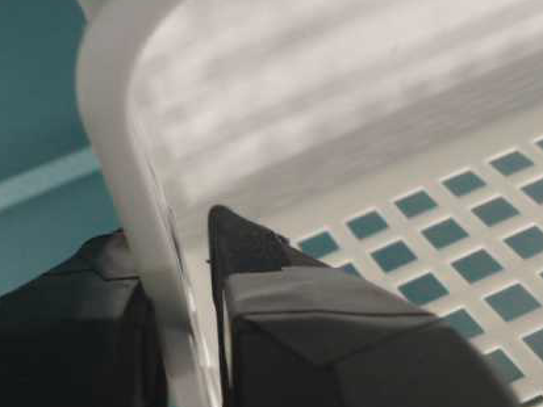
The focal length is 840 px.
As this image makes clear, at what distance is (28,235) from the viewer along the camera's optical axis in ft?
1.361

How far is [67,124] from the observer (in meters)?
0.397

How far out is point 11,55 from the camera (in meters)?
0.375

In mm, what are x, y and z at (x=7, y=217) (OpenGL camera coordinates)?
(-132, -7, -407)

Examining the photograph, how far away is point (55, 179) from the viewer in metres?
0.407

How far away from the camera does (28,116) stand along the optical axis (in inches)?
15.33

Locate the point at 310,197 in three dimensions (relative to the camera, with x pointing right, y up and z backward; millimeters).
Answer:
(12, 2, -262)

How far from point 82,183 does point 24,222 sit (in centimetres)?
3.6

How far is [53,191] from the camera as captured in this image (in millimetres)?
409

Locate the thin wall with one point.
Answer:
(142,130)

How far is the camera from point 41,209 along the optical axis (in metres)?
0.411

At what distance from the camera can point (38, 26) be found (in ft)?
1.222
